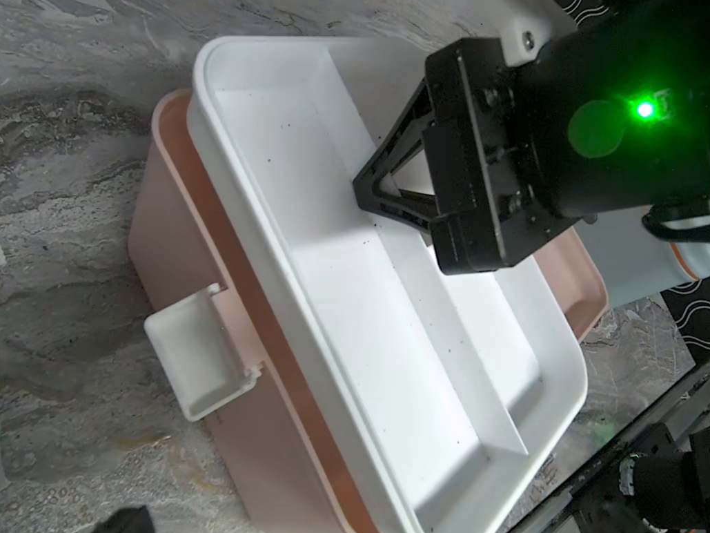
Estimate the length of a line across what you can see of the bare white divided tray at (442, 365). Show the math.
Real span ≈ 21.8 cm
Edge pixels: (286, 37), (511, 507)
Span in pixels = √((511 - 286)² + (507 - 37)²) = 521 px
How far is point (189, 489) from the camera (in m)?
0.273
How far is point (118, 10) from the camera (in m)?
0.366
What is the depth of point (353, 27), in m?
0.518
